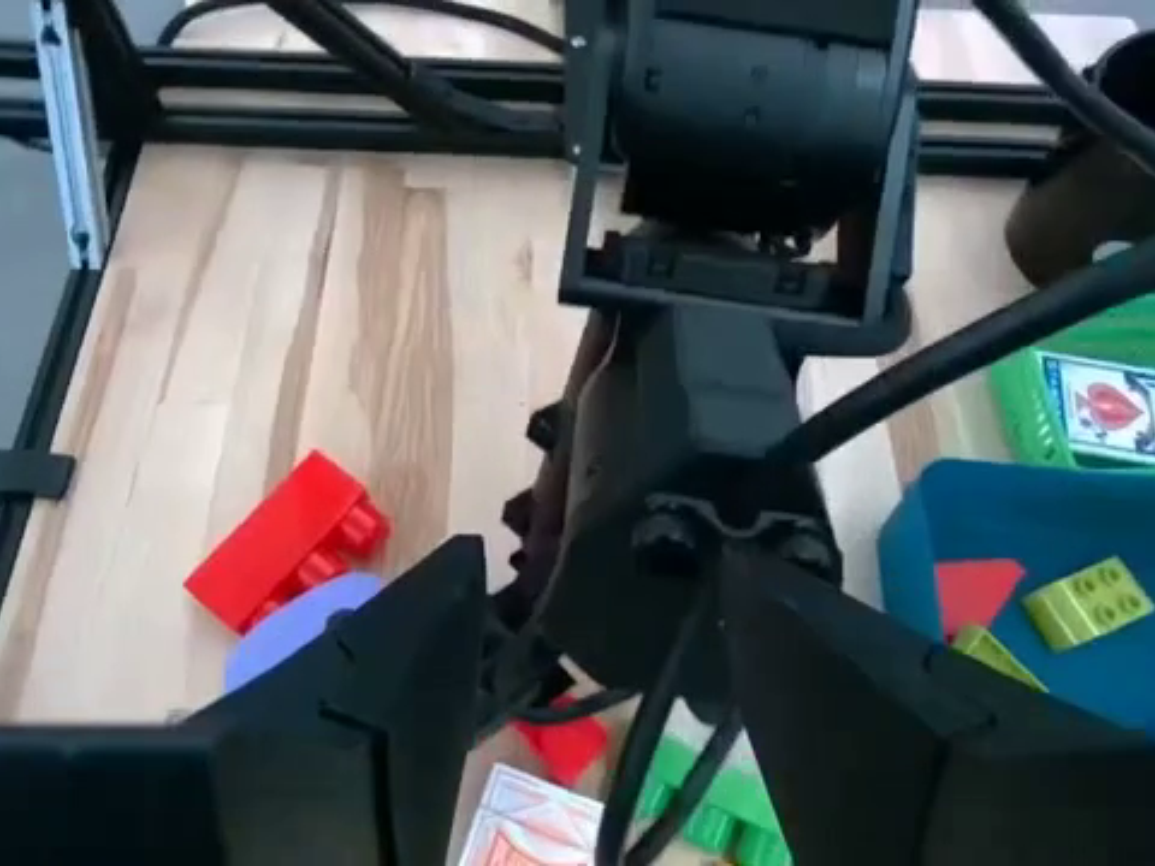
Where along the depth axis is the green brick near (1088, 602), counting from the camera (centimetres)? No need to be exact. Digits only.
41
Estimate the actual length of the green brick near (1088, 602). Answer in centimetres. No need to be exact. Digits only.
6
